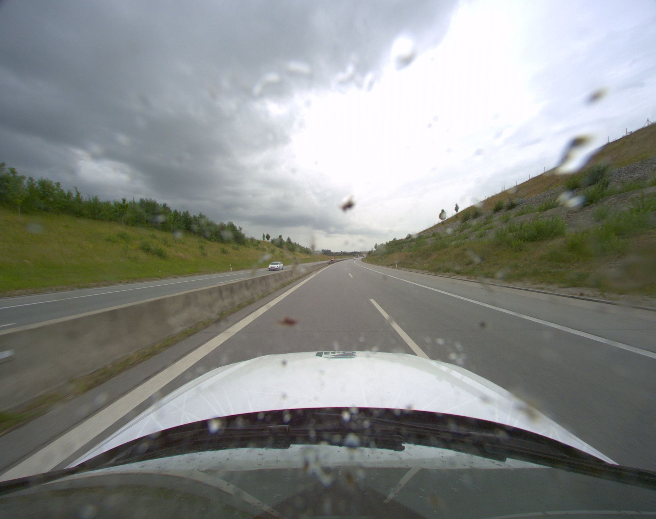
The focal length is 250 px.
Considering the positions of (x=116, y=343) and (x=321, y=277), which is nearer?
(x=116, y=343)

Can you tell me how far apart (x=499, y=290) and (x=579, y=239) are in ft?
22.2

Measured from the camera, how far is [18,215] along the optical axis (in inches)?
974

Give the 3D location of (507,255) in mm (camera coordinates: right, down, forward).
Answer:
(13380, -214, 18767)

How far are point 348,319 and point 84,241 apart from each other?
32391 millimetres

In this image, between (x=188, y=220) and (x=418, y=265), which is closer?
(x=418, y=265)

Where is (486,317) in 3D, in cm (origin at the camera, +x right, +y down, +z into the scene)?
(388, 149, 619)

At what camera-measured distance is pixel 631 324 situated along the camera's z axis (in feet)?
18.0

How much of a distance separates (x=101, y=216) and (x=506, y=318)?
48.8 metres

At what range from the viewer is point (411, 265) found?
122ft

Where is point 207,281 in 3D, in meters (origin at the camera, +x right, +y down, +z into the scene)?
(-10.82, 2.00, 21.25)

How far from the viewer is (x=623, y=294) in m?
8.55

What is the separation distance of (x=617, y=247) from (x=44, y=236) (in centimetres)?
4118

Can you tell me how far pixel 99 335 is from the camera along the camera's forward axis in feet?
11.8

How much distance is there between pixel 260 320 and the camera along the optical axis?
627 cm

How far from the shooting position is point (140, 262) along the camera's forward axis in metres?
26.5

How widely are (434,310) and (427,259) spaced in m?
29.2

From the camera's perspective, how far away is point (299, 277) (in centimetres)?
2038

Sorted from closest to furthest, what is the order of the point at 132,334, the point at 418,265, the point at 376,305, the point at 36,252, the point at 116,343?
1. the point at 116,343
2. the point at 132,334
3. the point at 376,305
4. the point at 36,252
5. the point at 418,265

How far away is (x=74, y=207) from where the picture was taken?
3135 centimetres

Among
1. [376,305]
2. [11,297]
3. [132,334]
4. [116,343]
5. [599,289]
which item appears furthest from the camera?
[599,289]

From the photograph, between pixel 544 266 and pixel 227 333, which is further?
pixel 544 266

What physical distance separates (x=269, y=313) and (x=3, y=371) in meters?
4.70
